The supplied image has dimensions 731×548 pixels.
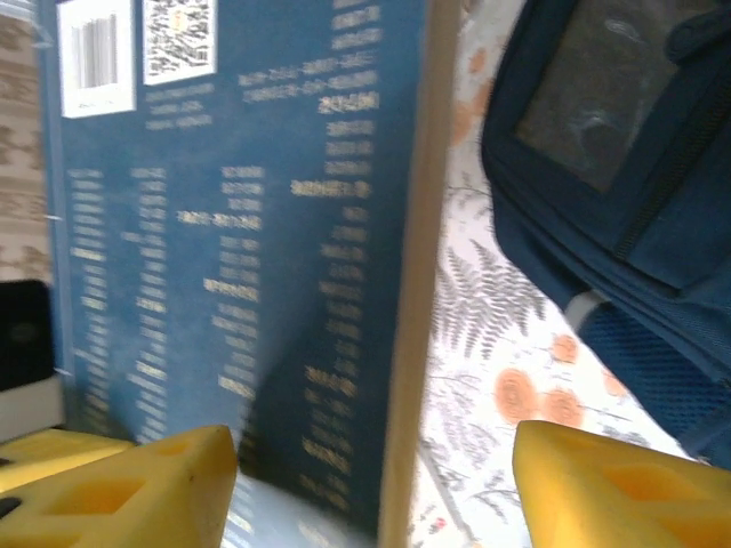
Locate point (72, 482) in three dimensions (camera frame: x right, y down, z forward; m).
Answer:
(-0.046, 0.032, 0.068)

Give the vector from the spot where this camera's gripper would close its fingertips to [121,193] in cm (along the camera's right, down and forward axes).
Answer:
(-6.3, -5.6, 1.7)

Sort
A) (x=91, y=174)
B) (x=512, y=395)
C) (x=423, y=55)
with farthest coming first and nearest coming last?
(x=512, y=395) → (x=91, y=174) → (x=423, y=55)

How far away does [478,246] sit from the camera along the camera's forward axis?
366 mm

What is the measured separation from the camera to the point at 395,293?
67 millimetres

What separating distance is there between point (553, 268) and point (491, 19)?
252 millimetres

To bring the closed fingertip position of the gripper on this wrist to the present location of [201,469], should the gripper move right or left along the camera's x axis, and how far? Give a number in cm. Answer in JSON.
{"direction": "left", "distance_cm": 3.0}

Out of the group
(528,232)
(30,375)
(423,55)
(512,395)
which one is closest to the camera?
(423,55)

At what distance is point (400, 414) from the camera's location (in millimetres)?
70

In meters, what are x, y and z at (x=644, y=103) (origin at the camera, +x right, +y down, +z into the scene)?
(0.109, -0.067, 0.174)

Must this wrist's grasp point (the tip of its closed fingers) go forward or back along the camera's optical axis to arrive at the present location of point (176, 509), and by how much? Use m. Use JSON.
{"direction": "back", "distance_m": 0.026}

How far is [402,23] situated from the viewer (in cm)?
6.2

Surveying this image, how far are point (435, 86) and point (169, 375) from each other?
0.286 feet

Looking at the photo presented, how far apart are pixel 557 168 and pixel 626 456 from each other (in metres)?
0.17

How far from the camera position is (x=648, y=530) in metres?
0.06

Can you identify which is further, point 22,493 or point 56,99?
point 56,99

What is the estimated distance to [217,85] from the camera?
0.282 ft

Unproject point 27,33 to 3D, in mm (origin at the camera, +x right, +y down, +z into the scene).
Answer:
(-417, -294, 541)

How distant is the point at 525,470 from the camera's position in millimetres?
87

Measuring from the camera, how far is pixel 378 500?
7.3 centimetres

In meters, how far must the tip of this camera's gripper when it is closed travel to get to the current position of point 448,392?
0.31

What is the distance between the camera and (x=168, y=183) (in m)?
0.10

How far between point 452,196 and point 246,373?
339mm

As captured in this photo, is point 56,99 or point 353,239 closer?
point 353,239

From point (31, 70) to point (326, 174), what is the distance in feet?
2.17

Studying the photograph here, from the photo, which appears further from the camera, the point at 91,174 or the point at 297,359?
the point at 91,174

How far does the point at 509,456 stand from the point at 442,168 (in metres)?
0.31
